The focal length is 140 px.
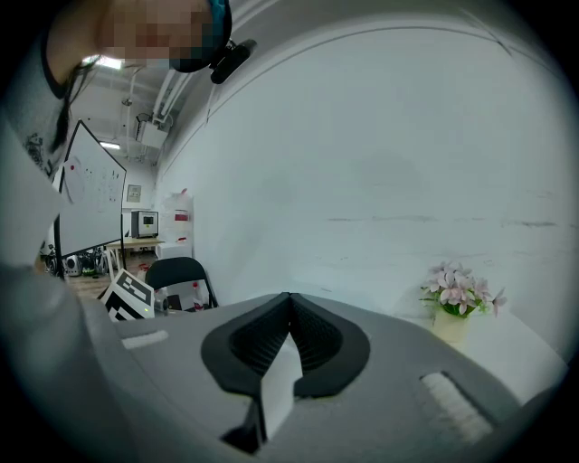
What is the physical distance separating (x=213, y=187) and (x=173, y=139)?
8.224 ft

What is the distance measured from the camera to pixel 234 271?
74.0 cm

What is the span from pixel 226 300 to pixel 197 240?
0.561 m

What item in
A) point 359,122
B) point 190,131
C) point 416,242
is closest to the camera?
point 416,242

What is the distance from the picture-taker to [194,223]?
1.056 m

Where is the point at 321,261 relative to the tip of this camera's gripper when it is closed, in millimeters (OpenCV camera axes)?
(118, 63, 365)

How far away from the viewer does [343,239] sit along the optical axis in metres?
0.431

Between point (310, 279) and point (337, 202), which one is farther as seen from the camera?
point (310, 279)

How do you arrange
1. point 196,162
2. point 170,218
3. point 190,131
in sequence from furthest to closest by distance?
point 190,131 → point 196,162 → point 170,218

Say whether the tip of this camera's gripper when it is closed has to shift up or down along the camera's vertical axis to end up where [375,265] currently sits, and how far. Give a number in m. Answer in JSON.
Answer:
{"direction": "down", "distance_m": 0.059}

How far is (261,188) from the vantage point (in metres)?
0.619

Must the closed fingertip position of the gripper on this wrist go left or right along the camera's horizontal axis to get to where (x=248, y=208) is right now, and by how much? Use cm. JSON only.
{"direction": "left", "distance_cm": 20.2}

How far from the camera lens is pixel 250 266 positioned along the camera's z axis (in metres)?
0.666

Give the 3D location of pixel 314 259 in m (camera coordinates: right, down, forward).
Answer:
(0.088, 0.108, 0.486)

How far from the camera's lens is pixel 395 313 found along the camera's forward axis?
33.1 cm

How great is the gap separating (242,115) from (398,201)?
0.986m

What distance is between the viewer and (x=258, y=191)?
2.069 feet

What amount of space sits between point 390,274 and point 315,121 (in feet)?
2.025

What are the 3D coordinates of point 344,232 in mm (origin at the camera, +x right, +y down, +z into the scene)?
(176, 12, 429)

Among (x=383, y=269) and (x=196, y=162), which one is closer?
(x=383, y=269)

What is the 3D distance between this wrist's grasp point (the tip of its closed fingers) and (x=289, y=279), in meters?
0.464

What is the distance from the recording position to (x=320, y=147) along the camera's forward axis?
1.518 ft

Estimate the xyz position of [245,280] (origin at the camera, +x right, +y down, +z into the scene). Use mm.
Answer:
(-236, 276, 689)

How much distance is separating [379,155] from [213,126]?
1.288 meters

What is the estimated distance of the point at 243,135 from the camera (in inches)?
27.64

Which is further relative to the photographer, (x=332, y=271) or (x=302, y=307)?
(x=332, y=271)

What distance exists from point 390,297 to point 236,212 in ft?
2.534
